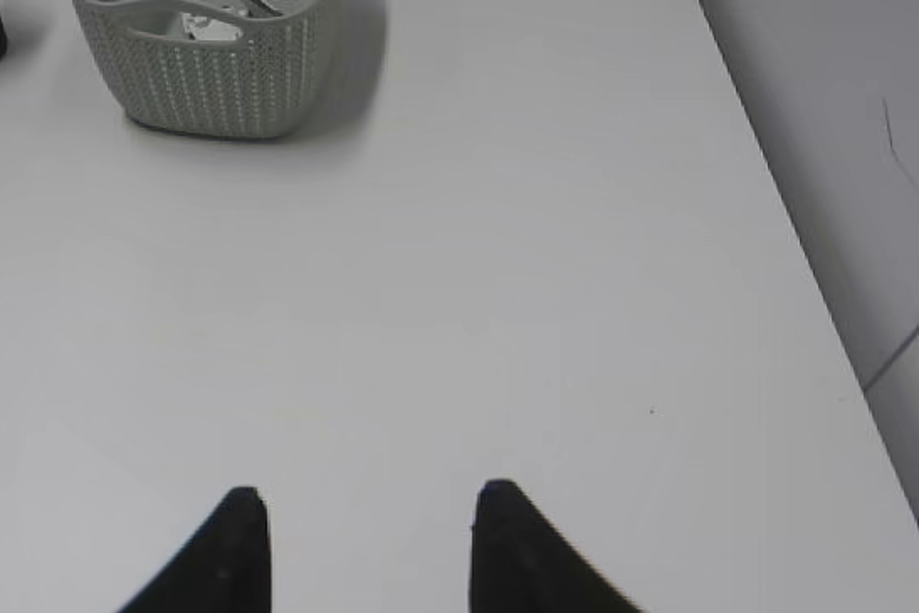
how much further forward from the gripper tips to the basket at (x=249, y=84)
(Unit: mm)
Something like 410 millimeters.
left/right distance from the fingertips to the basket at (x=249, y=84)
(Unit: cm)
Something like 6.6 centimeters to the left.
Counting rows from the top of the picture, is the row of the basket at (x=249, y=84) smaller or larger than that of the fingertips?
The row number is smaller for the basket at (x=249, y=84).
